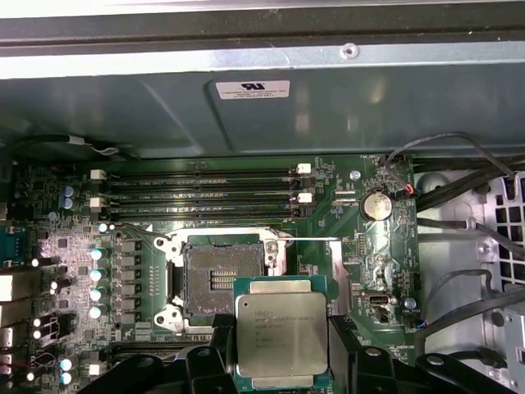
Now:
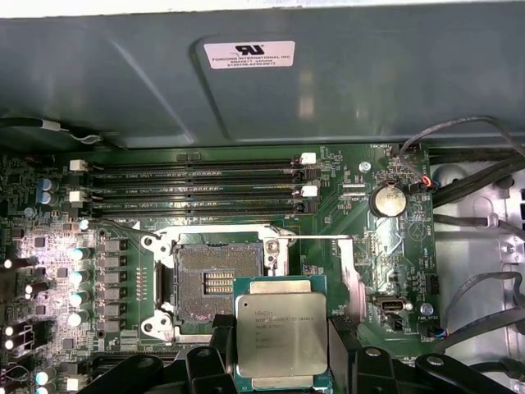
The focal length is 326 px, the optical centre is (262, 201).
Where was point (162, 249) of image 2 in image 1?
[173, 249]
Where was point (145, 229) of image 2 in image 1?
[157, 231]
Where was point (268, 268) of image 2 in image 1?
[268, 267]
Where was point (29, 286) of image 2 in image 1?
[53, 283]
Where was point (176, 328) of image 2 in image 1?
[186, 320]
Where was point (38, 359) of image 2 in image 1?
[61, 348]
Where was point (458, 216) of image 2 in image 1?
[441, 219]
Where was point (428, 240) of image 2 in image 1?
[412, 241]
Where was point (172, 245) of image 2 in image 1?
[182, 245]
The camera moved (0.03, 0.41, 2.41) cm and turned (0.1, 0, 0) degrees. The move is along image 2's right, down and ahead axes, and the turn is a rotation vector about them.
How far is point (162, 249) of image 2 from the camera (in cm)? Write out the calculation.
In image 1: (173, 249)
Lens distortion: small
With the camera's turn undone = (173, 249) rotated by (-0.1, 0, 0) degrees = (173, 250)
Shift in x = 173 - 162 = 11 px
Pixels from centre = 173 - 262 = -89 px
Depth = (focal length · move right - pixels from centre · move ahead) / shift = (326 · 0.03 - (-89) · 2.41) / 11 = (9.78 - (-214.49)) / 11 = 224.27 / 11 = 20.4 cm
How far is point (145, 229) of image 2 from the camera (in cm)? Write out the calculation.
In image 1: (157, 231)
Lens distortion: small
With the camera's turn undone = (157, 231) rotated by (-0.1, 0, 0) degrees = (157, 232)
Shift in x = 157 - 145 = 12 px
Pixels from centre = 157 - 262 = -105 px
Depth = (focal length · move right - pixels from centre · move ahead) / shift = (326 · 0.03 - (-105) · 2.41) / 12 = (9.78 - (-253.05)) / 12 = 262.83 / 12 = 21.9 cm
